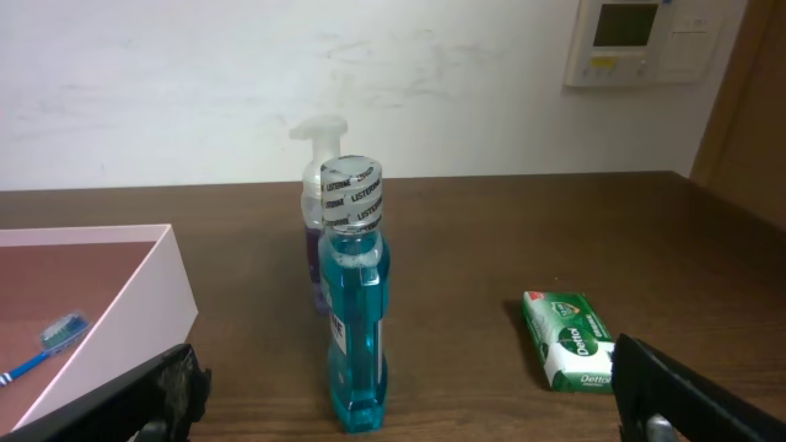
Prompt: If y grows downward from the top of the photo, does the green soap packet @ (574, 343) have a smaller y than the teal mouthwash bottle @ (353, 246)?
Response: No.

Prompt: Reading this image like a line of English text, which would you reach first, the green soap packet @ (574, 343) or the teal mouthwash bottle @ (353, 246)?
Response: The teal mouthwash bottle.

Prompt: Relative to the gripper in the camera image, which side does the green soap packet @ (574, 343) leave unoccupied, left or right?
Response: Left.

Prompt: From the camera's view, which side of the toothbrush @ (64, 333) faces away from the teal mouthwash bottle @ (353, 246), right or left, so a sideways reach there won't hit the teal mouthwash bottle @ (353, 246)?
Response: Left.

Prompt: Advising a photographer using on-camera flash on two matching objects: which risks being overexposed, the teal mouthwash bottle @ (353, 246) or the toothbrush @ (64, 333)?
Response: The teal mouthwash bottle.

